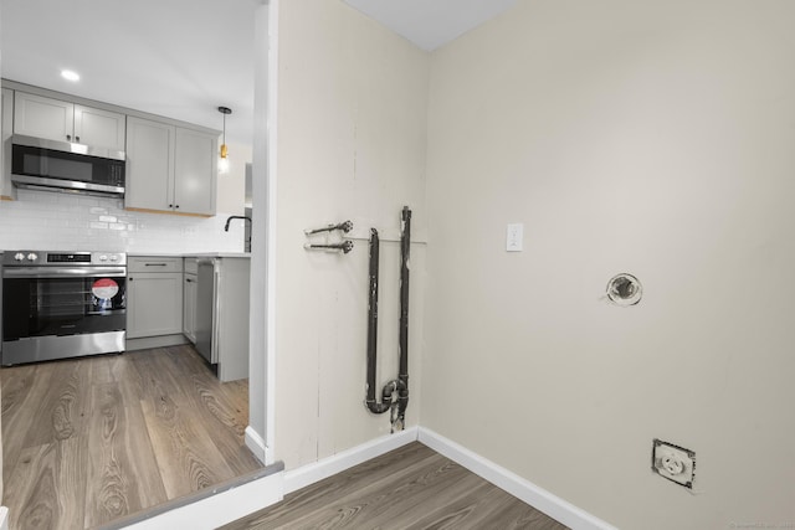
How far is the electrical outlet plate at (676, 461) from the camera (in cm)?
116.1
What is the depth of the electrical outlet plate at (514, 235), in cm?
162.0
